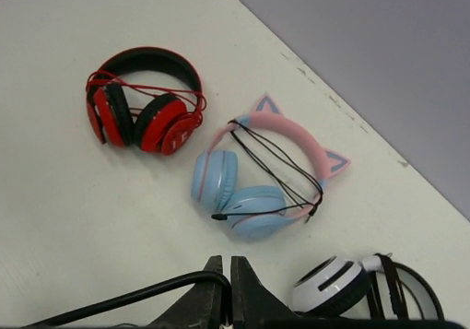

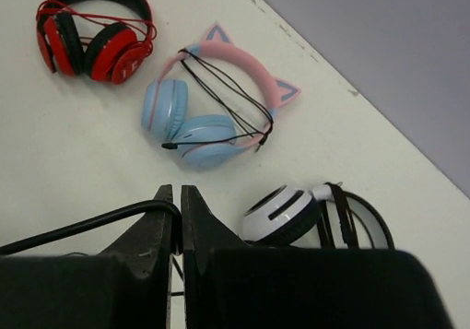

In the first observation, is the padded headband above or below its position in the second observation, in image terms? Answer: Below.
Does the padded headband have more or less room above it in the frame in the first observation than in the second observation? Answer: More.
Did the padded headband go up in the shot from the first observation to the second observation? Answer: Yes.
